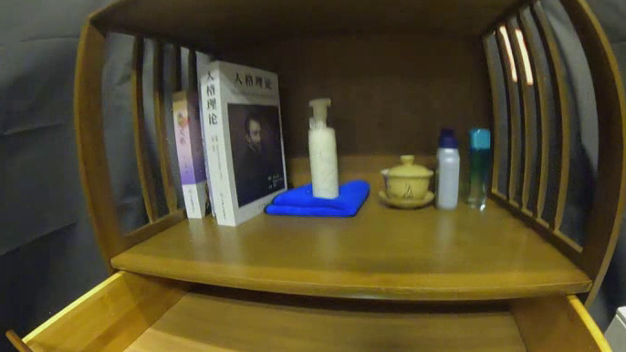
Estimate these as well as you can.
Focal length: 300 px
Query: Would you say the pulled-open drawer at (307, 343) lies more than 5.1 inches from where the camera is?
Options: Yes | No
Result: Yes
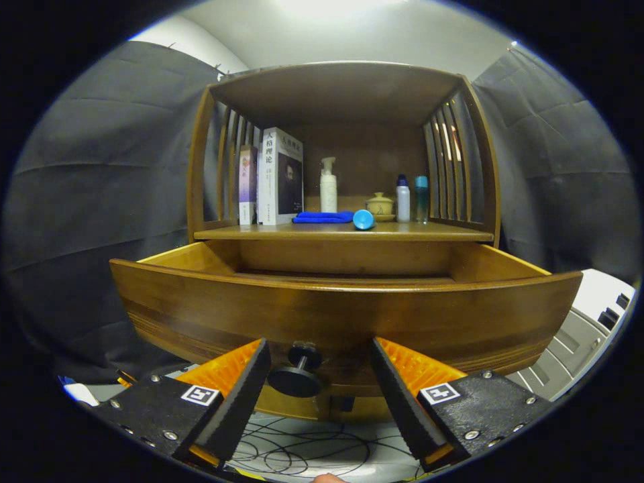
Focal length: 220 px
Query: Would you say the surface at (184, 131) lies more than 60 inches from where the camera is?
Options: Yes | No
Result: No
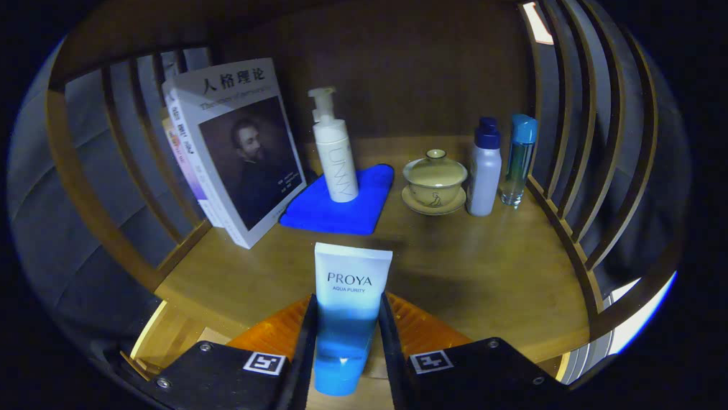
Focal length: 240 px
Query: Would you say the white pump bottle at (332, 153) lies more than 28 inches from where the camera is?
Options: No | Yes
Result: No
